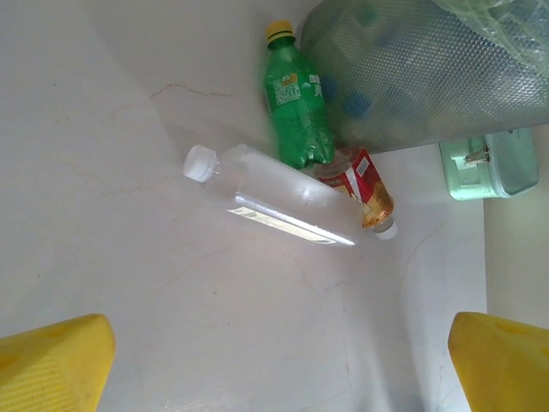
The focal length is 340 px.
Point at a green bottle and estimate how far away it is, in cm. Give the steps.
Location: (292, 81)
Edge pixels: (278, 21), (310, 164)
Apparent size = √((310 − 278)² + (164 − 21)²) = 147 px
True size ≈ 16.0 cm
Depth = focal length × true size ÷ apparent size = 340 × 16.0 ÷ 147 = 37.0 cm
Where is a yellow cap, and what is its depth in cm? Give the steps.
Location: (279, 29)
Edge pixels: (266, 33), (292, 26)
Apparent size = √((292 − 266)² + (33 − 26)²) = 27 px
True size ≈ 2.9 cm
Depth = focal length × true size ÷ apparent size = 340 × 2.9 ÷ 27 = 36.5 cm
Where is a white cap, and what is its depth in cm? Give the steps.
Location: (201, 160)
Edge pixels: (194, 179), (206, 148)
Apparent size = √((206 − 194)² + (179 − 148)²) = 33 px
True size ≈ 2.9 cm
Depth = focal length × true size ÷ apparent size = 340 × 2.9 ÷ 33 = 29.9 cm
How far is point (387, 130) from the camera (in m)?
0.383
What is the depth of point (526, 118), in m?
0.307
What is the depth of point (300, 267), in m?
0.395
